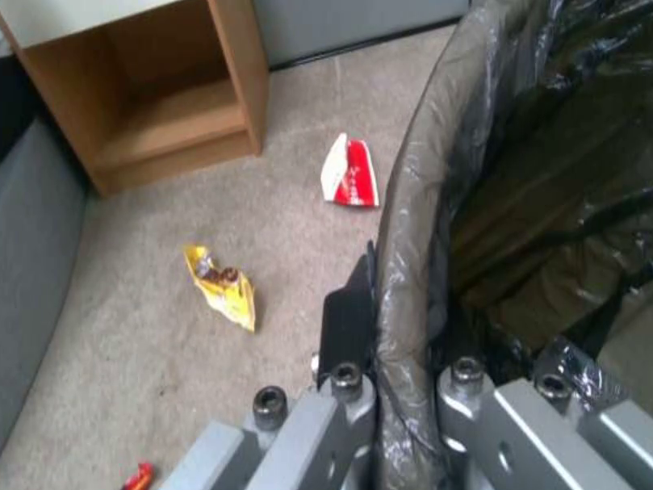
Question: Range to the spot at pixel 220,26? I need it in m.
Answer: 0.761 m

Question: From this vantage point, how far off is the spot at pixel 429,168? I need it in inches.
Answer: 4.7 in

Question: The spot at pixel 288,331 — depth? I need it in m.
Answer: 0.608 m

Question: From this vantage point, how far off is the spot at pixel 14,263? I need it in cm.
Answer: 69.4 cm

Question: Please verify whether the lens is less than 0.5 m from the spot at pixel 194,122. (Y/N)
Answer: N

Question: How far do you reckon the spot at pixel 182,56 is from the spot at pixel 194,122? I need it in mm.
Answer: 223 mm

